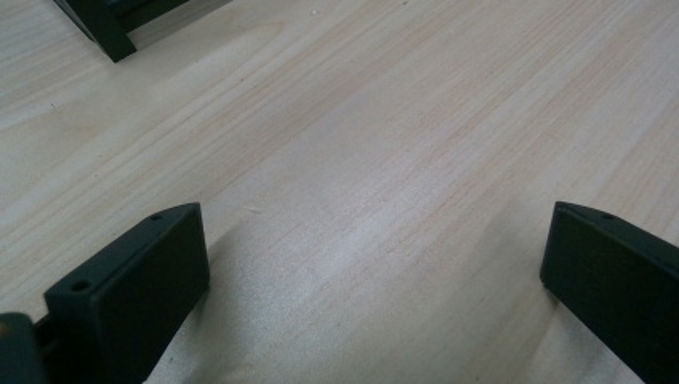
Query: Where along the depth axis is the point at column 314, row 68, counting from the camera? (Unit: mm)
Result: It's about 183 millimetres away.
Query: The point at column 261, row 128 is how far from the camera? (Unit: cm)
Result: Maybe 16.4 centimetres.
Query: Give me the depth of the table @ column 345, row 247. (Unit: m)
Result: Roughly 0.138 metres from the viewpoint.
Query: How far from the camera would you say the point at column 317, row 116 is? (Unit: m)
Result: 0.166 metres, roughly.
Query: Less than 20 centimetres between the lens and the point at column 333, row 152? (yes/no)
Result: Yes
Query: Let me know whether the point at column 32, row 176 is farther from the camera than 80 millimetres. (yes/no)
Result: Yes
